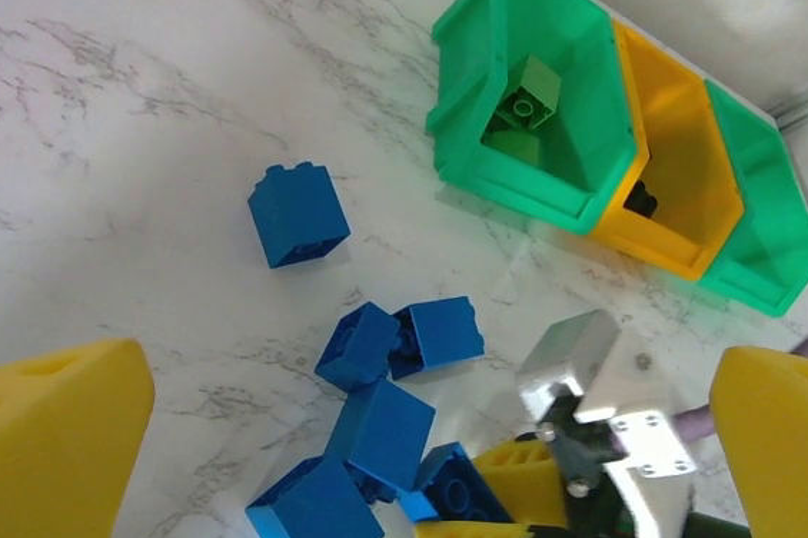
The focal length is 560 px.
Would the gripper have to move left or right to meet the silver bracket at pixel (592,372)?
right
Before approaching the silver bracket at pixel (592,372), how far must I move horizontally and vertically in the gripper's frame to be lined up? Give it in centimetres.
right: 5.0 and down: 6.0
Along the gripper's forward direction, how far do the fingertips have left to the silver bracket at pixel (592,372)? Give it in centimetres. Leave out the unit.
5.7
